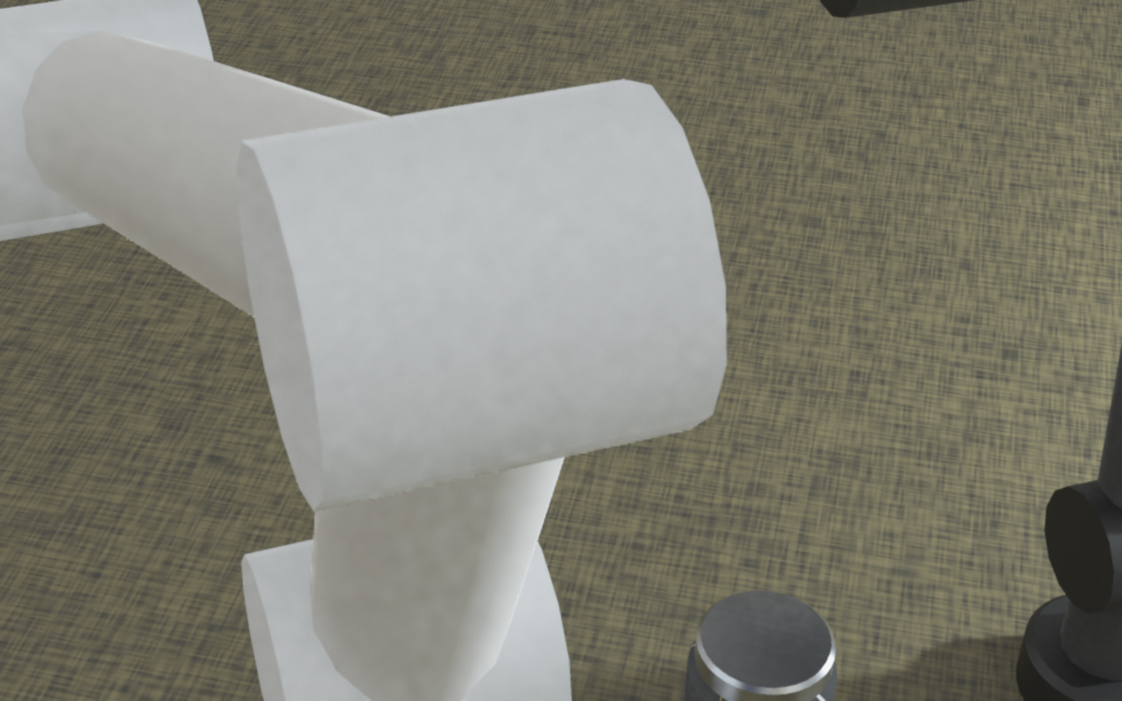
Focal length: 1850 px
Operator: Taking depth into account, what's the distance between the spot at pixel (1055, 458) and the spot at pixel (741, 196)? A rough figure will do.
Robot: about 323 millimeters
Operator: Taking depth into account, what's the distance between the spot at pixel (533, 122) and the spot at pixel (702, 531)? A rough figure will do.
Robot: about 609 millimeters
Operator: Taking depth into account, what's the distance between the spot at pixel (594, 140) and the spot at pixel (443, 492)? A rough figure will do.
Robot: about 116 millimeters
Operator: What's the distance from my viewpoint to the spot at pixel (741, 196)? A rough figure will do.
Robot: about 1326 millimeters
Operator: Which is farther from the spot the photo was taken from, the spot at pixel (779, 283) or the spot at pixel (443, 492)?
Robot: the spot at pixel (779, 283)
Operator: What's the depth of the spot at pixel (594, 140) in this frame? A rough figure will do.
Robot: about 472 millimeters
Operator: How far away does the spot at pixel (1055, 458) sit from the point where this was shot? A rough figure will do.
Robot: about 1113 millimeters
Operator: What's the range from the camera to the spot at pixel (702, 531)? A rough figure will do.
Robot: about 1058 millimeters
